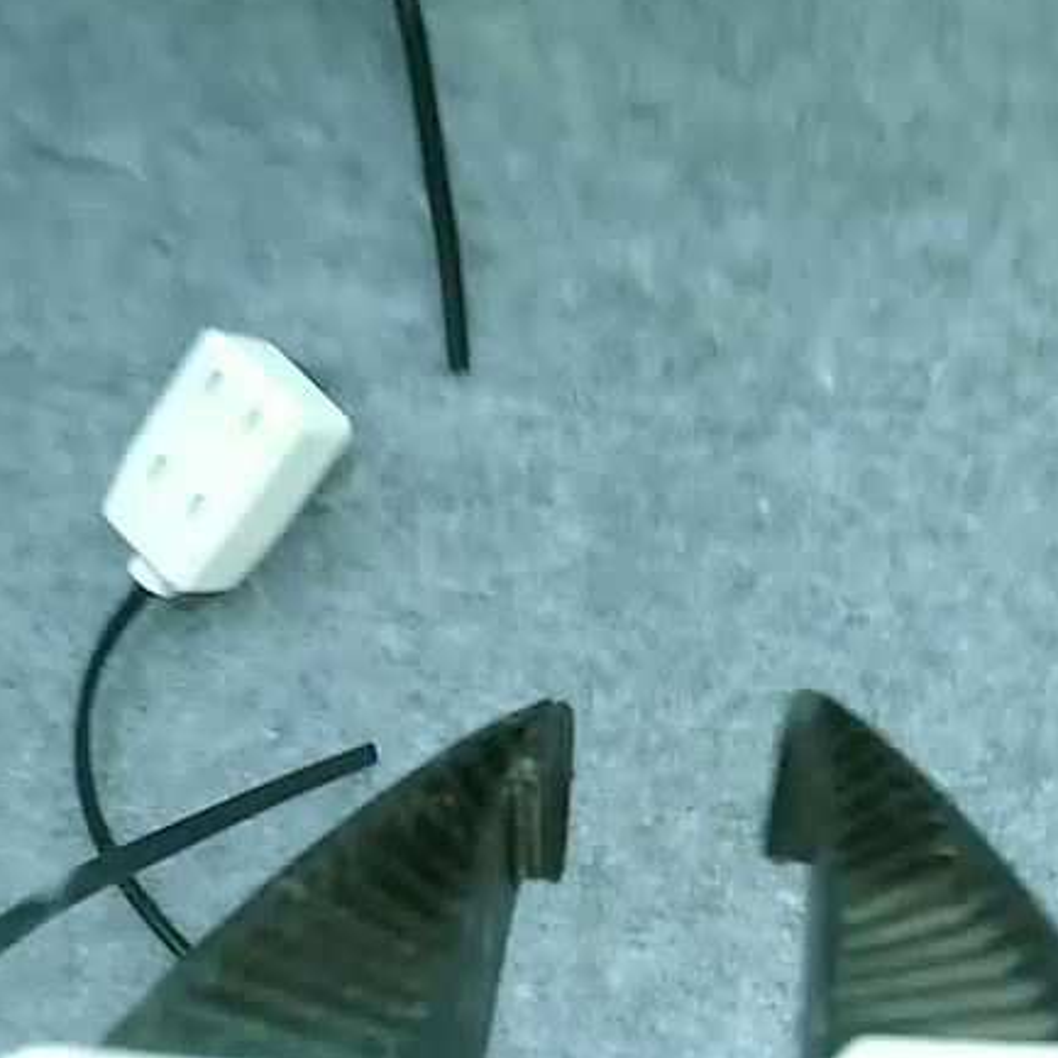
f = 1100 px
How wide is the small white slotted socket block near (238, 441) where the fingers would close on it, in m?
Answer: ~0.034 metres
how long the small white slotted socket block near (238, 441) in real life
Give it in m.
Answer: ~0.058 metres
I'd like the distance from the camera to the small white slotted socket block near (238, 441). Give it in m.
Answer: ~0.222 metres
